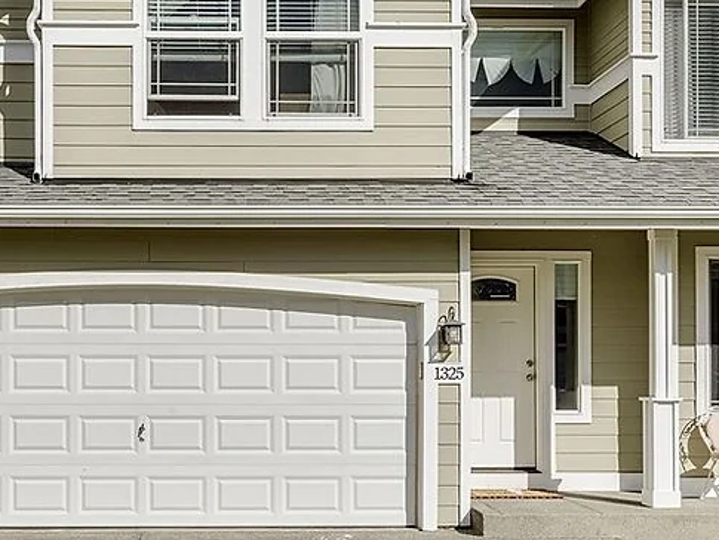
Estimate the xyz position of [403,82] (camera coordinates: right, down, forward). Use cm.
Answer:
(41, -174, 1271)

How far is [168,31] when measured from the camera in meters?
12.6

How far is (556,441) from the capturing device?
13770 millimetres

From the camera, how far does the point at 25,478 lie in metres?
12.4

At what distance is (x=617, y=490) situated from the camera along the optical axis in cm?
1376

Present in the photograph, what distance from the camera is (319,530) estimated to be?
40.7 ft

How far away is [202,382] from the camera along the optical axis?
12521mm

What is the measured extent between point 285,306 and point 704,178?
4259mm

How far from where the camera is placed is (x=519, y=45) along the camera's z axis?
15.4 meters

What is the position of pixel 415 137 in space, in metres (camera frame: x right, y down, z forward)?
(0.52, -1.24, 12.77)

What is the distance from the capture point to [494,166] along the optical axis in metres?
13.5

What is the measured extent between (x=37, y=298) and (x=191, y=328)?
1409mm

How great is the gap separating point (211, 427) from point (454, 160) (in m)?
3.31

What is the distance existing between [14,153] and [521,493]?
5.95m

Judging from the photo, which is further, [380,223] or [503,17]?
[503,17]

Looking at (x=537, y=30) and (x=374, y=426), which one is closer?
(x=374, y=426)

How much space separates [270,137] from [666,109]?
13.9 feet

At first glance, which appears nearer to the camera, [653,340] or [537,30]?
[653,340]

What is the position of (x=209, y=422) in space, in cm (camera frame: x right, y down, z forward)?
(-135, 137, 1252)

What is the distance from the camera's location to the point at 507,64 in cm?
1537

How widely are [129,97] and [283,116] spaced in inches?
56.0
